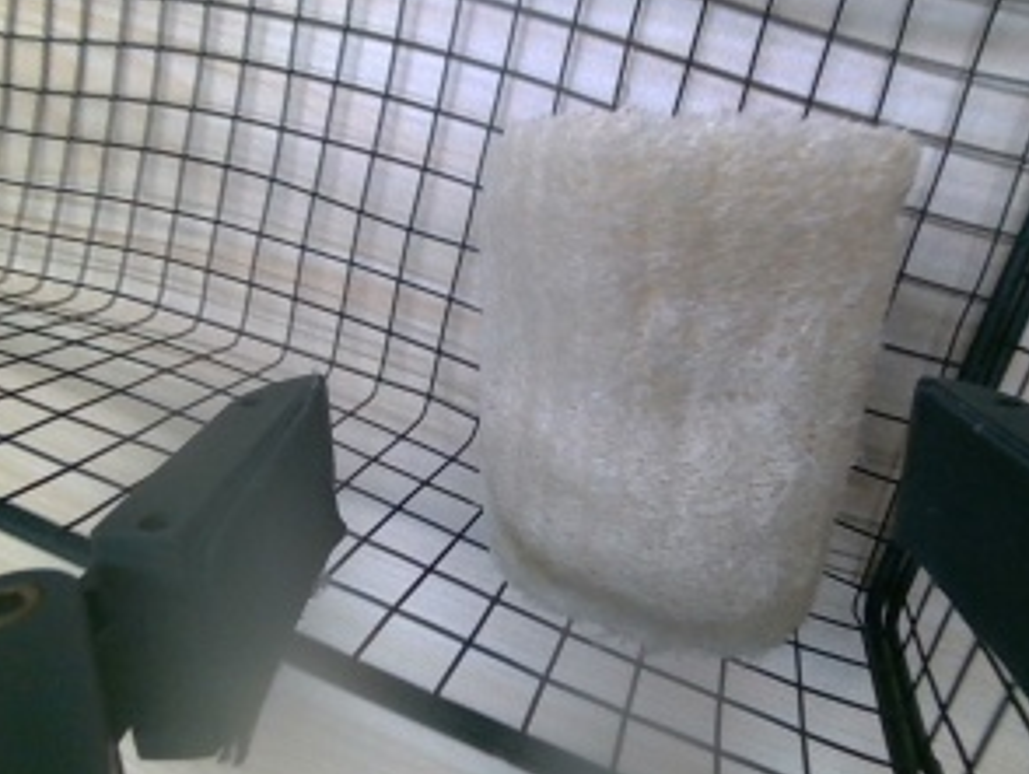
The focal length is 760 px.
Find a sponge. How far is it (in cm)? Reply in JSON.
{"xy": [691, 239], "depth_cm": 9.5}
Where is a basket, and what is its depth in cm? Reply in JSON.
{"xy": [145, 145], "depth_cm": 19.4}
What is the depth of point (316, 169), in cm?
18.1
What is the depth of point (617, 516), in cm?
10.9
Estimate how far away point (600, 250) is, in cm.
9.8
